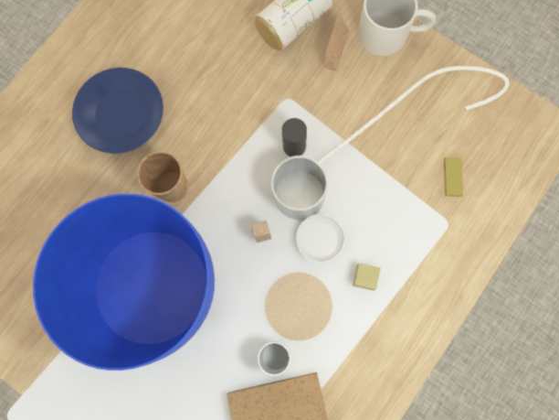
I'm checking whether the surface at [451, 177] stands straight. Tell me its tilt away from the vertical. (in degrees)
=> Around 90°.
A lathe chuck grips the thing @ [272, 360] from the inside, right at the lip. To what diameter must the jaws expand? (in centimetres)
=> Around 4.2 centimetres.
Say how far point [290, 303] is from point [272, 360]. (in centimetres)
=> Around 8.8 centimetres.
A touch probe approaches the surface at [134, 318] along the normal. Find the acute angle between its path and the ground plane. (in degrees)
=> Around 90°.
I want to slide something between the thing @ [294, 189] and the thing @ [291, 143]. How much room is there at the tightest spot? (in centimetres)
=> Around 2.1 centimetres.
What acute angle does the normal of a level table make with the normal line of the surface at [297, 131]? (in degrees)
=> Around 0°.
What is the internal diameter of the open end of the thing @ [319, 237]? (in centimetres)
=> Around 7.2 centimetres.
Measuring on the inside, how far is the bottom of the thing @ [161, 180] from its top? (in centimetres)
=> Around 7.7 centimetres.
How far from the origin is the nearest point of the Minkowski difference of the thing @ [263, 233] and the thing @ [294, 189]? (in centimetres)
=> Around 3.0 centimetres.
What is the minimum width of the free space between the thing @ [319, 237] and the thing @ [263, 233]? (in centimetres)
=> Around 3.8 centimetres.
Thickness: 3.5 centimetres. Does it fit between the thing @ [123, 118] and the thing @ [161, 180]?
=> Yep.
